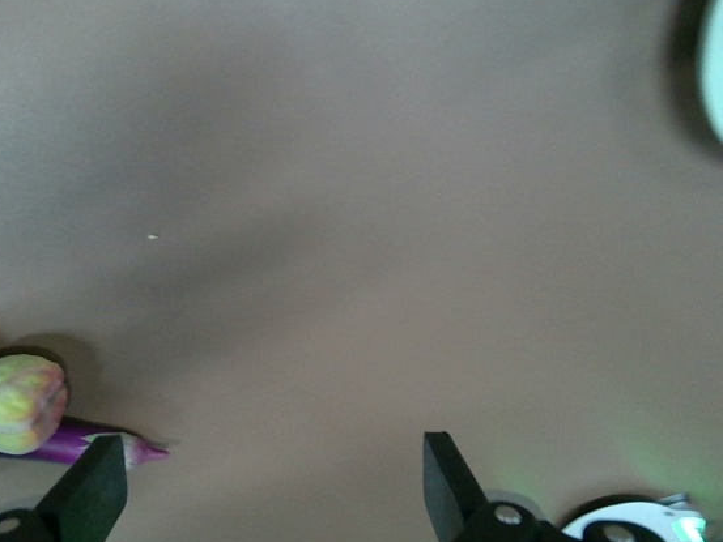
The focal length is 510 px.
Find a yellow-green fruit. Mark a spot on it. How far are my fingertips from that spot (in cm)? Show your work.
Where the fingertips would meet: at (274, 442), depth ≈ 16.4 cm
Yellow-green fruit: at (15, 396), depth ≈ 37.7 cm
Ahead = object depth - fingertip depth = 37.7 - 16.4 = 21.3 cm
Right of the fingertips ≈ -20.9 cm
Down from the fingertips ≈ 4.4 cm
Distance = √(ahead² + right² + down²) = √(21.3² + (-20.9)² + 4.4²) = 30.2 cm
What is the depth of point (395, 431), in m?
0.495
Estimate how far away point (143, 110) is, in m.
0.331
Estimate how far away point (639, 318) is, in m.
0.441
